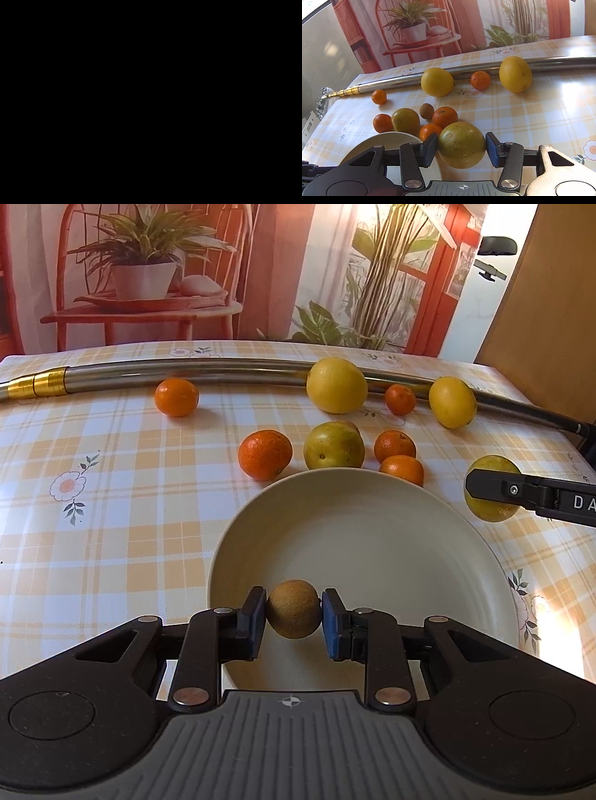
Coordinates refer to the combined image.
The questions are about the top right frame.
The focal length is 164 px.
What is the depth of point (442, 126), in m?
0.23
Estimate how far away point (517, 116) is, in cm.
22.8
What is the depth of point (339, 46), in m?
0.96
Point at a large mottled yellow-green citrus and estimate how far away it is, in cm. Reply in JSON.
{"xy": [461, 144], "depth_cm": 12.0}
